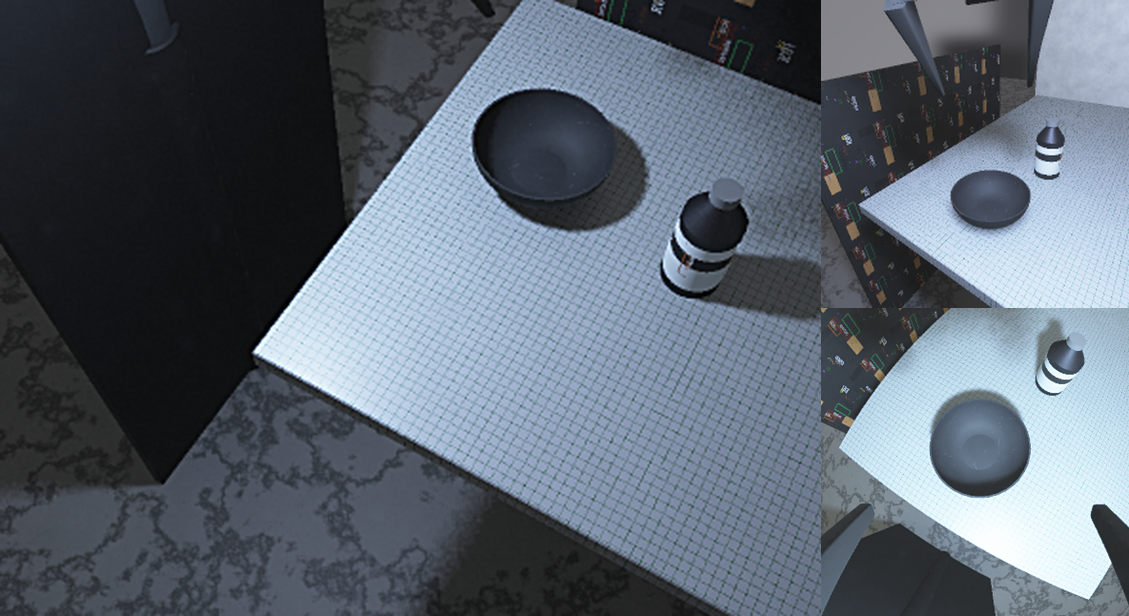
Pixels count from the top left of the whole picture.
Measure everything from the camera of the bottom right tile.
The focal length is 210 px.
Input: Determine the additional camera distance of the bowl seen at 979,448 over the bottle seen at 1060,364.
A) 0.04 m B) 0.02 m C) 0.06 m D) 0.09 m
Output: D)
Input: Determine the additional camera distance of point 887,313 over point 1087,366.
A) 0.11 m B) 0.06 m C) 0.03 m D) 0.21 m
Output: A)
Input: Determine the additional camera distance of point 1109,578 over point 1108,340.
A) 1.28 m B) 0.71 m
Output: B)
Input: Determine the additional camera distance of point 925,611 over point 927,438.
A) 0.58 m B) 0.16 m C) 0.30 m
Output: B)
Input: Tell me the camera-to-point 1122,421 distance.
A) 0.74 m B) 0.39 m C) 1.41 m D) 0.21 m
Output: B)
